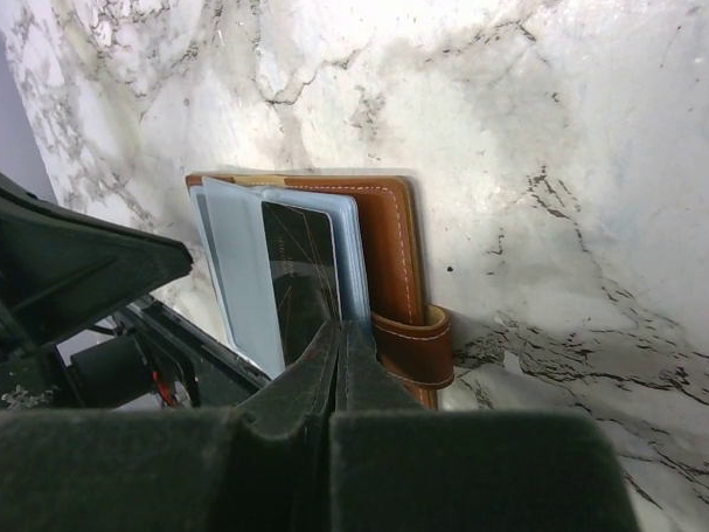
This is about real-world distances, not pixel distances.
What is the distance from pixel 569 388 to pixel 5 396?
15.85 inches

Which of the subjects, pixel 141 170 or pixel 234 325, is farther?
pixel 141 170

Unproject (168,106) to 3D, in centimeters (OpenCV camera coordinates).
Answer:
(-9.8, -8.4, 24.3)

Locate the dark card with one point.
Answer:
[298, 269]

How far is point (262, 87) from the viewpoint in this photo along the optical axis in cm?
17.6

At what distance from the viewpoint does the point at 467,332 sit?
0.457ft

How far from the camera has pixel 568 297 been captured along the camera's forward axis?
0.11m

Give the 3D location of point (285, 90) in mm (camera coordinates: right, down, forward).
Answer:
(-25, -63, 166)

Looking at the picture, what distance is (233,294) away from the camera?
238 millimetres

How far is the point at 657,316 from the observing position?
9.7cm

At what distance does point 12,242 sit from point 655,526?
0.26 m

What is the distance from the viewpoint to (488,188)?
11.8 centimetres

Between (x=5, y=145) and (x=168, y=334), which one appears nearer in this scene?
(x=168, y=334)

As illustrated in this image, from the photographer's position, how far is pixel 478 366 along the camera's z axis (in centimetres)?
14.1

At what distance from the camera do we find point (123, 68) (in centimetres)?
27.3

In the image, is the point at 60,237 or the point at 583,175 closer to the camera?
the point at 583,175

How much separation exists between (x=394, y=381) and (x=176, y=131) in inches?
8.16

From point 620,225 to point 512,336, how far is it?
4.4 cm
